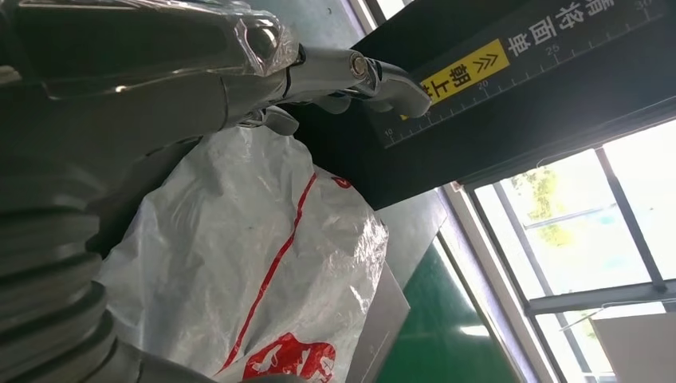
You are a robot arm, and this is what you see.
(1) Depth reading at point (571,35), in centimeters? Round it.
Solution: Approx. 18 cm.
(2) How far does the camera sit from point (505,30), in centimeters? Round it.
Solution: Approx. 20 cm.
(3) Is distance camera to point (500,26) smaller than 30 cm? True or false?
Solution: True.
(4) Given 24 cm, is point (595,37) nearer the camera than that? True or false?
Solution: True.
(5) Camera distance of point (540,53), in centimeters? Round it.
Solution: Approx. 19 cm.
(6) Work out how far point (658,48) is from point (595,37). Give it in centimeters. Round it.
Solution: Approx. 3 cm.
